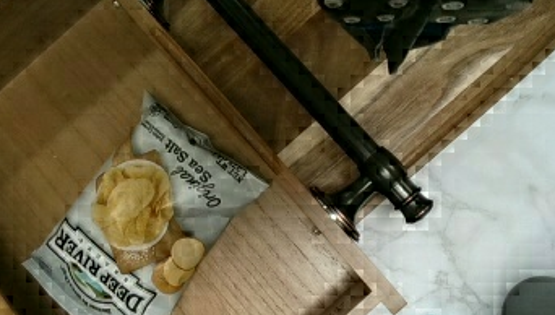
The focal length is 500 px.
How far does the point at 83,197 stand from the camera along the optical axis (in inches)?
15.79

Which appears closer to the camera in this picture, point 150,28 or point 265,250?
point 150,28

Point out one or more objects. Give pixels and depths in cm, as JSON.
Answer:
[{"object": "darker tray", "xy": [455, 86], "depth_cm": 42.7}, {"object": "Deep River chips bag", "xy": [137, 226], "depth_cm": 38.2}, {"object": "drawer floor", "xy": [25, 145], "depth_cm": 44.4}]

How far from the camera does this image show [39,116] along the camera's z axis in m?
0.446

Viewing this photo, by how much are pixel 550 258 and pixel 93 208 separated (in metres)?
0.378

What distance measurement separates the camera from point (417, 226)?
1.425 feet

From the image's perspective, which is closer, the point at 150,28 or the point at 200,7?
the point at 150,28

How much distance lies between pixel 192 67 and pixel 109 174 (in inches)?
4.35

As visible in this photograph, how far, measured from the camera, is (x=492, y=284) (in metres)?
0.424

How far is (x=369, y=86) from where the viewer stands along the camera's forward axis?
0.434 meters

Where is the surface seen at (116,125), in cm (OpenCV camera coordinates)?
(-14.0, -2.8, 43.7)

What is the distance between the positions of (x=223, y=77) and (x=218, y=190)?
118mm

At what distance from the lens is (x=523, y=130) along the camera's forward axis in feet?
1.417

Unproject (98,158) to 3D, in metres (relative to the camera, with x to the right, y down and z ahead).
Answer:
(-0.154, 0.001, 0.435)

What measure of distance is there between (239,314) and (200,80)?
0.191 meters

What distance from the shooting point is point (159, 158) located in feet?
1.267

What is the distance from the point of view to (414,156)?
0.426 metres
